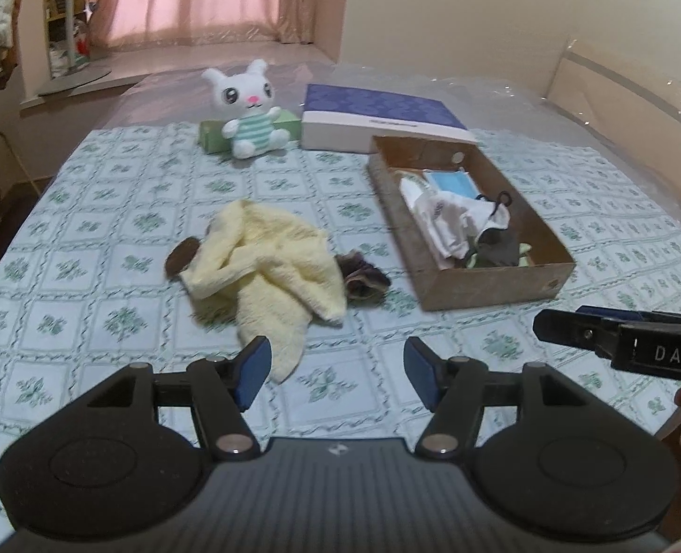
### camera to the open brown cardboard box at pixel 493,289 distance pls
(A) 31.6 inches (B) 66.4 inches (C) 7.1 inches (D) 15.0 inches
D

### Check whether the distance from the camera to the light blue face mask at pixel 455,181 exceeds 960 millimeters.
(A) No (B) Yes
A

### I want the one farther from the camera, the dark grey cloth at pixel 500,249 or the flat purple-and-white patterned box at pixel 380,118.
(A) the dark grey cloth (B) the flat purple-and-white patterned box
B

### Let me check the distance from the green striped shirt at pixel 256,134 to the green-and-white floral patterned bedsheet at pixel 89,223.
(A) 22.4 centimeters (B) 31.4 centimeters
B

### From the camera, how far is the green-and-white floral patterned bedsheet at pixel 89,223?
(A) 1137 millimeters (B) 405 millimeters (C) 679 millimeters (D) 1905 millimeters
B

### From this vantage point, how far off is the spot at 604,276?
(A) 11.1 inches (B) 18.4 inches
B

